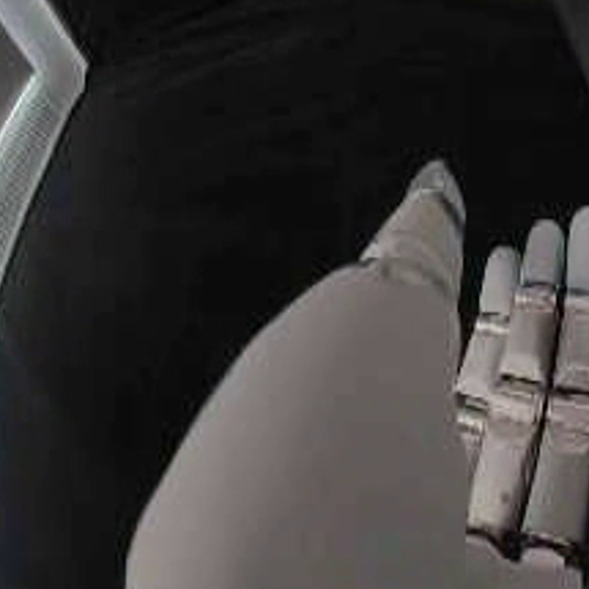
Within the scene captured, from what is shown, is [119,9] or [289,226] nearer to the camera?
[289,226]

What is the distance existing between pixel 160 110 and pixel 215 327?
0.853 m

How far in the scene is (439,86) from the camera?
2.824ft

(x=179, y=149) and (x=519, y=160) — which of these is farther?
(x=179, y=149)

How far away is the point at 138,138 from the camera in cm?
133.1

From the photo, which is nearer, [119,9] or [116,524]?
[116,524]

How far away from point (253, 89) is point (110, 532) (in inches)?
42.53

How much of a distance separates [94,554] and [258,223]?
77.1 cm

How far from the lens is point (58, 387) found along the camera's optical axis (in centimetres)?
101.1

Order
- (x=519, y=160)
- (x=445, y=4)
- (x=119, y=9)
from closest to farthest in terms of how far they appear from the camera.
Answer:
(x=519, y=160) < (x=445, y=4) < (x=119, y=9)

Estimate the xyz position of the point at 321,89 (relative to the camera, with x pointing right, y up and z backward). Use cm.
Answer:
(6.3, 47.5, -102.4)

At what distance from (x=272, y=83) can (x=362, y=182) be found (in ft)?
1.629

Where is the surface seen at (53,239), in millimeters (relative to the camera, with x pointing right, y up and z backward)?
(-958, 174, -1337)

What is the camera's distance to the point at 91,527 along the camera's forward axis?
0.808 m

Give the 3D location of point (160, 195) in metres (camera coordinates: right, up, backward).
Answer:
(-0.421, 0.241, -1.127)

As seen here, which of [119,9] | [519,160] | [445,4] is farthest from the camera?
[119,9]

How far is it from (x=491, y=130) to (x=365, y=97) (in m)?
0.348

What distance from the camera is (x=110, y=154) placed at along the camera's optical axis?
1378mm

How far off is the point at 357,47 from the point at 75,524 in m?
1.315

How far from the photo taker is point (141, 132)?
133.8 cm

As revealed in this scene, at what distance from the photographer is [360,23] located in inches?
43.19

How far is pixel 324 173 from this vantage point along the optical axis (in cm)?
89.1

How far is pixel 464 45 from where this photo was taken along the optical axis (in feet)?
2.917
